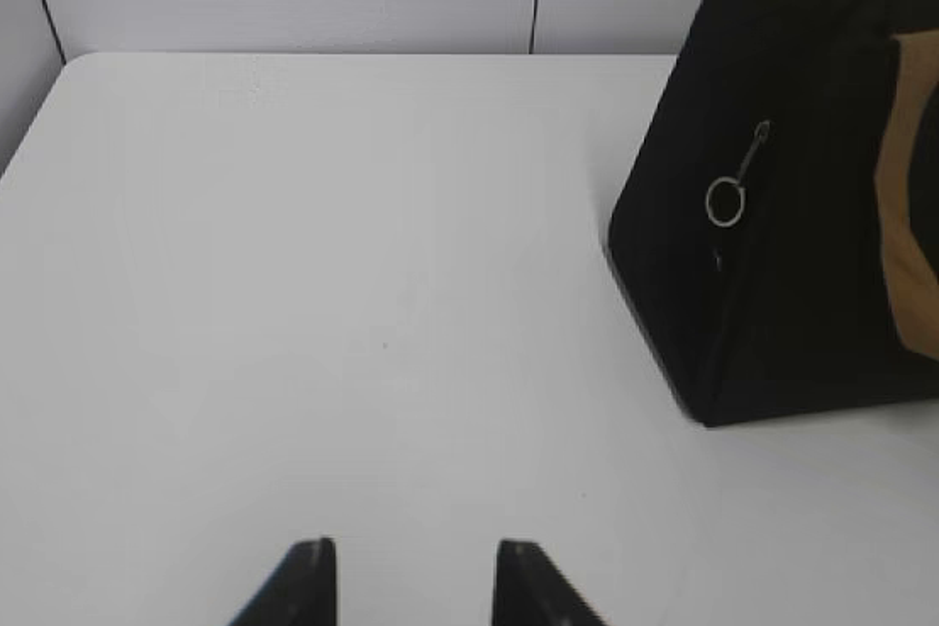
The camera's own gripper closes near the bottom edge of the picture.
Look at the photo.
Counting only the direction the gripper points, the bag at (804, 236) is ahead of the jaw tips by 22 centimeters.
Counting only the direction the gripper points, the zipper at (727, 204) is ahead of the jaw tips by 24 centimeters.
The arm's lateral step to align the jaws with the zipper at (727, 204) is 13 centimeters right.
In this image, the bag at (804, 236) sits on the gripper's right.
